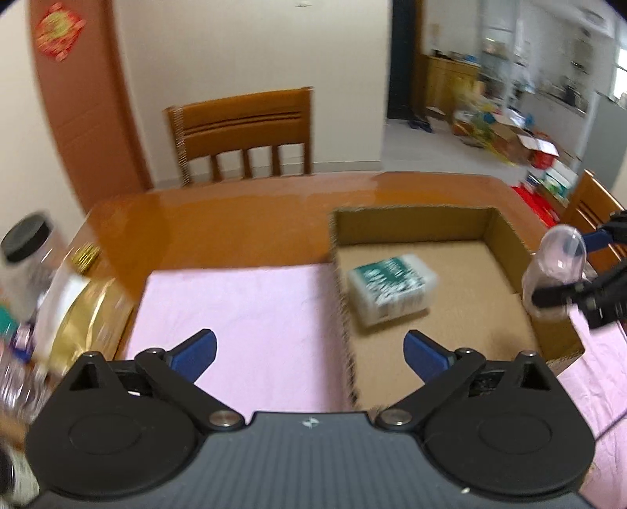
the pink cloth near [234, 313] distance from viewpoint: 33.5 cm
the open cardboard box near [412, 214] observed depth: 36.6 cm
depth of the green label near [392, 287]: 27.8 cm
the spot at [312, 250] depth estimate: 41.0 cm
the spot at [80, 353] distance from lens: 23.4 cm
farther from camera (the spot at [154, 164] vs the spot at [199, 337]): the spot at [154, 164]
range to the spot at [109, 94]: 131.4 cm
